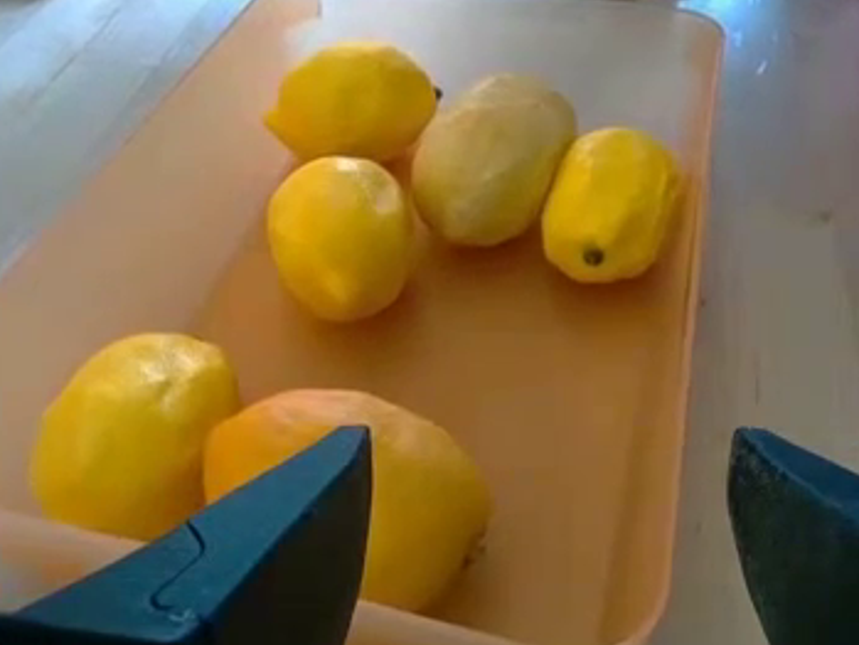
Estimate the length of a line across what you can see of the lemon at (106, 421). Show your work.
True size ≈ 4.2 cm
Endpoints: (51, 401), (199, 456)
Size in the image = √((199 − 51)² + (456 − 401)²) = 158 px
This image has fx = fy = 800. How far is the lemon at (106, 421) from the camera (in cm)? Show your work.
Depth = focal length × true size ÷ size in the image = 800 × 4.2 ÷ 158 = 21.3 cm
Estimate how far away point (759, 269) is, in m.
0.30
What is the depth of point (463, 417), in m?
0.26
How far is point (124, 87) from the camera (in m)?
0.40
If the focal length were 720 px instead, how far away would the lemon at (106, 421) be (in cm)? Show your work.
Depth = focal length × true size ÷ size in the image = 720 × 4.2 ÷ 158 = 19.1 cm
